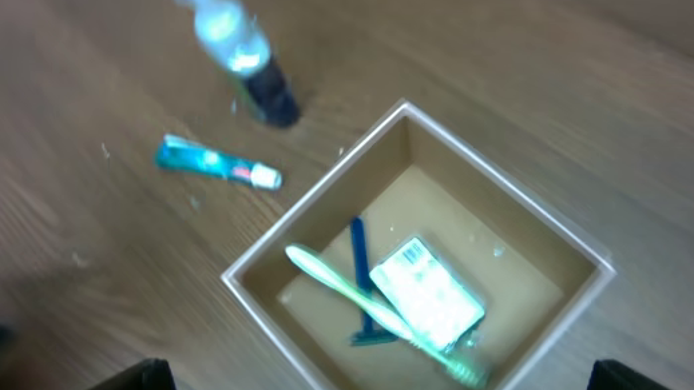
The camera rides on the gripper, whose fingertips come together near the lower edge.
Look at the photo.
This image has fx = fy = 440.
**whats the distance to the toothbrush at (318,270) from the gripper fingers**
9.9 in

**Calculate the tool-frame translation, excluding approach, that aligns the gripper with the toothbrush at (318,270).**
left: 1.7 in / down: 4.0 in

